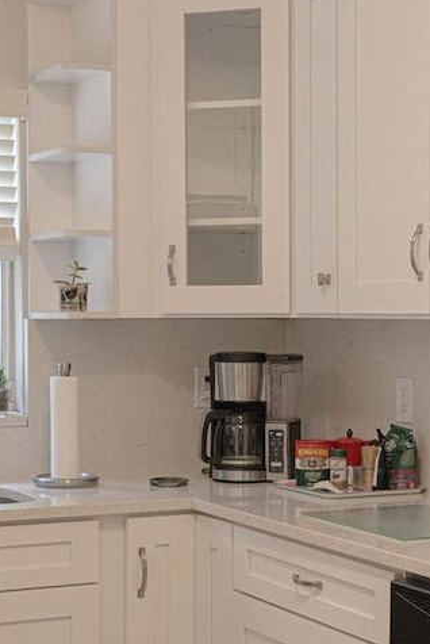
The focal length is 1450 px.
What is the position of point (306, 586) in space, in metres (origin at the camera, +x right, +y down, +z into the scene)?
(0.21, 0.60, 3.25)

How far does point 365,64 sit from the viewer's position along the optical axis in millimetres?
3539

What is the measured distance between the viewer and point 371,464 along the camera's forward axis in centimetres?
380

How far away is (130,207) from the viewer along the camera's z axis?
13.1 feet

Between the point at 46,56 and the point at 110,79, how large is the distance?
1.02 feet

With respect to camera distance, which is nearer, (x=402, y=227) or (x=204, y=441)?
(x=402, y=227)

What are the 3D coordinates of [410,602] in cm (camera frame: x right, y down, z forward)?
(38, 55, 282)

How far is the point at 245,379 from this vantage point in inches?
160

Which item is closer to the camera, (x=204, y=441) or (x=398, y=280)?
(x=398, y=280)

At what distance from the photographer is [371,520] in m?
3.30

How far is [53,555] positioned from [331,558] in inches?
32.7

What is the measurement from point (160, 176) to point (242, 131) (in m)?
0.26

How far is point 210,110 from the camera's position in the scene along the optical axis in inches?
156

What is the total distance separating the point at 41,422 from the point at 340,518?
3.98 feet

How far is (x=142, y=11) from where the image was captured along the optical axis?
3995mm

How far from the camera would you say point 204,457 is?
4085mm

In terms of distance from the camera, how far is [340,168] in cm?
366

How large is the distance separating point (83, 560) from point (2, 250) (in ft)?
3.31

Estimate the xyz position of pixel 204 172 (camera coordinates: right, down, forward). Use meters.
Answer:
(-0.03, -0.40, 3.98)

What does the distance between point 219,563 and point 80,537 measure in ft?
1.18
